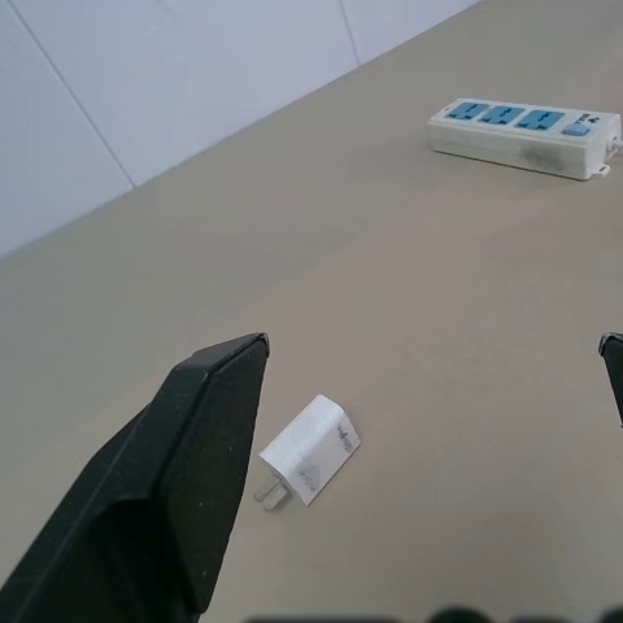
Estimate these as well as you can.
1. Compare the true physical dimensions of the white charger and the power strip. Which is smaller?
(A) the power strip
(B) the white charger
B
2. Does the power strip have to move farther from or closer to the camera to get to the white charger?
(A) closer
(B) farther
A
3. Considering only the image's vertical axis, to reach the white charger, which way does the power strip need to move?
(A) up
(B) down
B
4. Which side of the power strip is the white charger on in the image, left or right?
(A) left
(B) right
A
